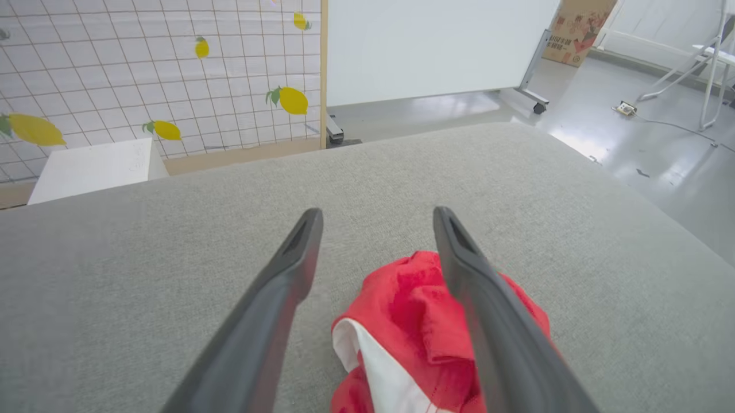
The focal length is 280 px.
**Question:** distance from camera to the spot at pixel (163,272)?
**Answer:** 22.9cm

**Question:** How far off is the spot at pixel (517,307) from the spot at pixel (333,318)?
**Answer:** 18.0cm

**Question:** Depth estimate for the spot at pixel (638,33), please.
**Answer:** 227.9cm

**Question:** Of the spot at pixel (390,184) and the spot at pixel (70,390), which one is farther from the camera?
**Answer:** the spot at pixel (390,184)

**Question:** Which one's nearer, the spot at pixel (517,307) or the spot at pixel (333,318)?
**Answer:** the spot at pixel (517,307)

**Question:** Measure the spot at pixel (163,272) to the spot at pixel (364,45), straight line.
**Answer:** 91.9cm

**Question:** The spot at pixel (638,33) to the spot at pixel (390,184), how far?
**Answer:** 332.0cm

**Question:** In this picture, how far from the camera is the spot at pixel (364,45)?
**Answer:** 93.3cm

